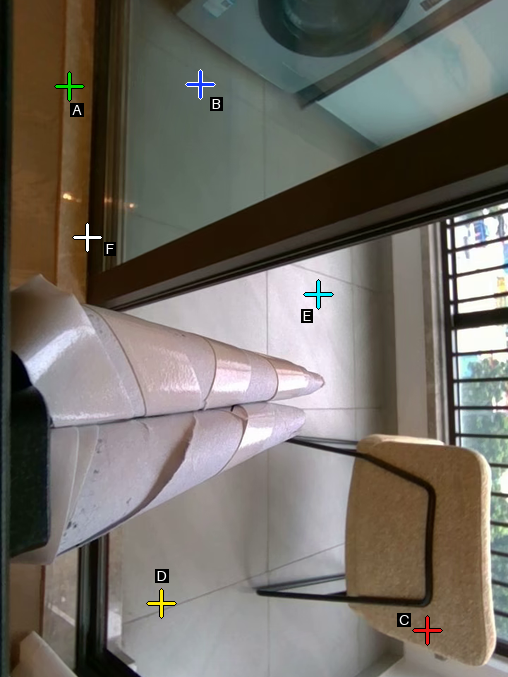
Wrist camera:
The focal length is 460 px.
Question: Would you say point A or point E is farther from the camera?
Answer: Point E

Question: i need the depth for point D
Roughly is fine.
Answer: Around 133 cm

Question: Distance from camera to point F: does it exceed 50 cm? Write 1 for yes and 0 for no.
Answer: 1

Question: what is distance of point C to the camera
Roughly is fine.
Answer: Around 115 cm

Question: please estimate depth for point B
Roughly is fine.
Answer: Around 98 cm

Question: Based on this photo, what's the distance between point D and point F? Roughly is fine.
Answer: Around 108 cm

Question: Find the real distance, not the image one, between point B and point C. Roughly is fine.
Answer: Around 141 cm

